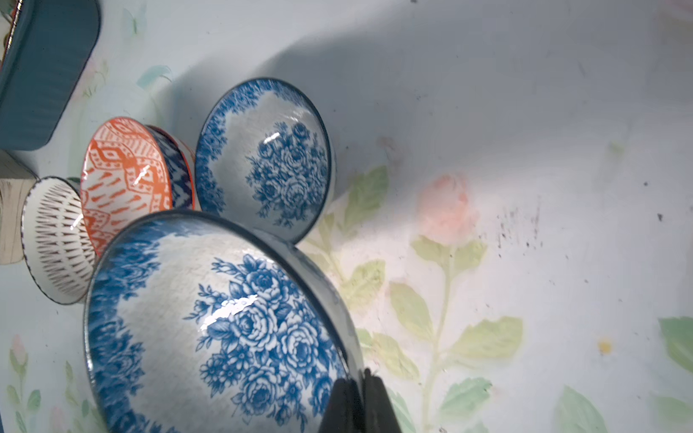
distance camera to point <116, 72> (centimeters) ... 35.4
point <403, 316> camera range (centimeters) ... 22.8
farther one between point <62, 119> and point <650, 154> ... point <62, 119>
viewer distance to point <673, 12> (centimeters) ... 16.7
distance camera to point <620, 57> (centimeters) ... 17.6
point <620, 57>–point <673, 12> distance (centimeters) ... 3.1
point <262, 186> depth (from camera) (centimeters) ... 24.5
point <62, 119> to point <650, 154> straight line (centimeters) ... 62.1
